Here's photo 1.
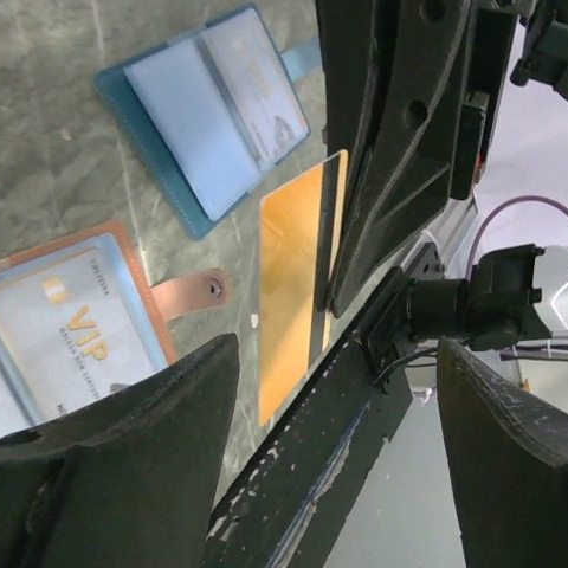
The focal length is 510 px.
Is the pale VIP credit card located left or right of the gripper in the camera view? left
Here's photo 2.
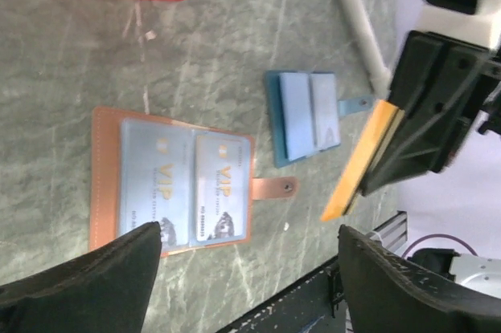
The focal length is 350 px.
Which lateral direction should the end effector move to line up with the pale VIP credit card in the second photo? left
